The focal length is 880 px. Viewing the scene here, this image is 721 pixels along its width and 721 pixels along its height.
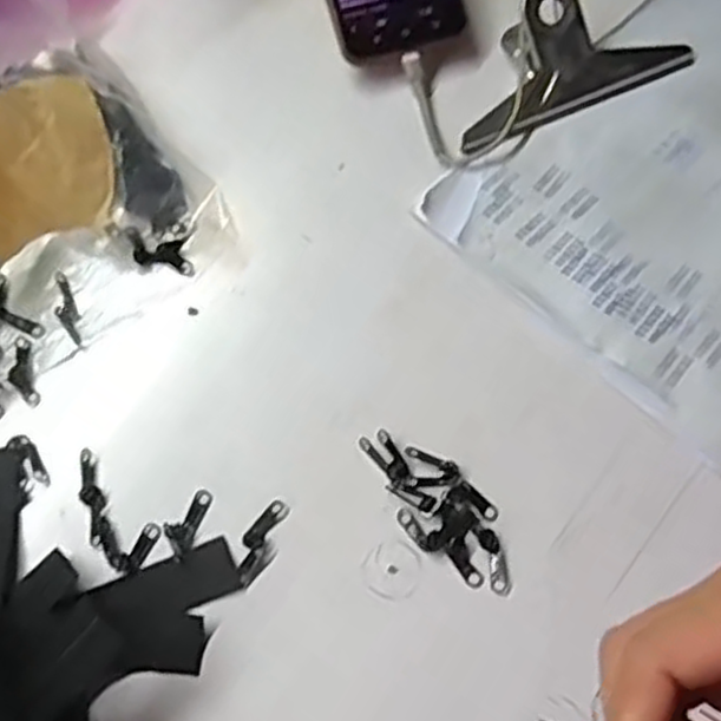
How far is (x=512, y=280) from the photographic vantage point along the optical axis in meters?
0.446

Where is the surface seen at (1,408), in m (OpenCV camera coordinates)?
(-0.172, 0.023, 0.426)

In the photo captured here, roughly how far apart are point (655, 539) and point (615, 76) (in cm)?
26.1

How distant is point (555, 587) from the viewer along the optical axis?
0.385 m

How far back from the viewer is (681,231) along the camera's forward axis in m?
0.454

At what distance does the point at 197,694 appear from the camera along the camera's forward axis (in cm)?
36.7

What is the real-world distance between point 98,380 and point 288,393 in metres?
0.095

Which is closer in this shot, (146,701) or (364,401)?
(146,701)

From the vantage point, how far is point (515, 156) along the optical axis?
1.561ft

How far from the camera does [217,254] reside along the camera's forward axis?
46.4 centimetres

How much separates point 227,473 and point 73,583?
0.081 metres

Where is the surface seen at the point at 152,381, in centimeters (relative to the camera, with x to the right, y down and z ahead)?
(-10.2, 1.0, 43.2)

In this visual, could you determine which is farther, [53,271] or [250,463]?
[53,271]

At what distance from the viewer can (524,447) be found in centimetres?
41.2

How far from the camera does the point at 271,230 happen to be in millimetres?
474

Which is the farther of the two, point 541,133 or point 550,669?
point 541,133

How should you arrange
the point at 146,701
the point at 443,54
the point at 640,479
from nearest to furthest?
the point at 146,701 → the point at 640,479 → the point at 443,54

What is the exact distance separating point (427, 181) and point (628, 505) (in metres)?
0.200

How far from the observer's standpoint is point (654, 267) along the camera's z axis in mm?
445

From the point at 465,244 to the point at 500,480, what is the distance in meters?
0.127

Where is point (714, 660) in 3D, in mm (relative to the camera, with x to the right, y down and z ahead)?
(100, 85, 246)

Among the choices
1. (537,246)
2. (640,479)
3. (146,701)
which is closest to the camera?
(146,701)

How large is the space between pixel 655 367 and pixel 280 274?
195 mm
